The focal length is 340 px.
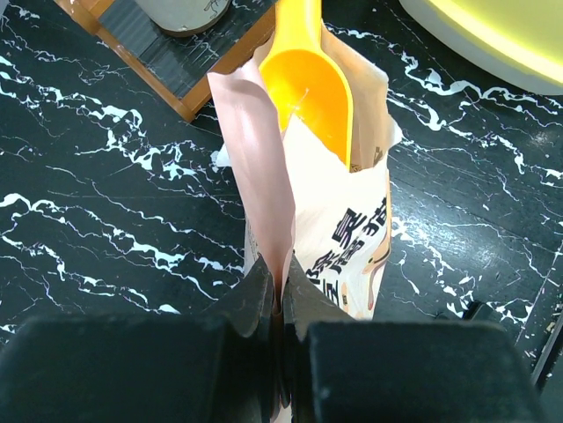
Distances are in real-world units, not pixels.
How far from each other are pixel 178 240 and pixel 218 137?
126mm

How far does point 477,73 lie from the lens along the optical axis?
1.241 feet

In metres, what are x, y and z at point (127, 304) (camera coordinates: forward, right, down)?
(0.397, -0.180, 0.104)

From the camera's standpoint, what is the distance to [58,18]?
0.409 m

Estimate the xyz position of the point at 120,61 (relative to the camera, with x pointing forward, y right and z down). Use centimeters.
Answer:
(40.3, -19.3, -18.2)

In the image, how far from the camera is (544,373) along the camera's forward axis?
1.216 feet

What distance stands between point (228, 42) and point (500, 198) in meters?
0.354

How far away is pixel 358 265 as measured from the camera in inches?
9.08

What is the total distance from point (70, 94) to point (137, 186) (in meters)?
0.139

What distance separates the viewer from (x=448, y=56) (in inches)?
14.97

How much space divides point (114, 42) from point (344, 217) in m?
0.316

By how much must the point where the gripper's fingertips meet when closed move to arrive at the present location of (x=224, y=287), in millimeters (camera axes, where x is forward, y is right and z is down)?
(242, -64, 64)

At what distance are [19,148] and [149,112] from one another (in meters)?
0.166

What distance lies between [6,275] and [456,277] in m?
0.525

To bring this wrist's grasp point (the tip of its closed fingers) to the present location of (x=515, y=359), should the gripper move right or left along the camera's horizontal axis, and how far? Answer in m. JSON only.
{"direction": "right", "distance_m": 0.024}

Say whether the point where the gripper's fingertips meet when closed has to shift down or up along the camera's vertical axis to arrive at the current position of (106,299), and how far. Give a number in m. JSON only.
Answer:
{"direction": "down", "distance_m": 0.080}

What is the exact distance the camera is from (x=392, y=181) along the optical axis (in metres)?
0.382

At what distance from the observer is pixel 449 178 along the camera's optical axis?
0.378 m

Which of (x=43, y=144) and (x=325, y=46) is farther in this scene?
(x=43, y=144)

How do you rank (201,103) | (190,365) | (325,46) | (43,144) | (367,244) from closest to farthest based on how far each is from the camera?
(190,365) → (325,46) → (367,244) → (201,103) → (43,144)

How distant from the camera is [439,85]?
0.380 meters

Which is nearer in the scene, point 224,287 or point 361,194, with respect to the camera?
point 361,194

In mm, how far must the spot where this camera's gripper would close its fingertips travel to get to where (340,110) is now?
84

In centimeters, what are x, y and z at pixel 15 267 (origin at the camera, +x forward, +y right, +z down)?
(40.7, -32.1, 6.3)

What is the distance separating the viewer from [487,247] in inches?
14.75

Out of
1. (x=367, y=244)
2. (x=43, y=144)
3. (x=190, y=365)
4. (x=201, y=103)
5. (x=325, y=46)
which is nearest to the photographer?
(x=190, y=365)

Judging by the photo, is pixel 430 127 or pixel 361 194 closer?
pixel 361 194
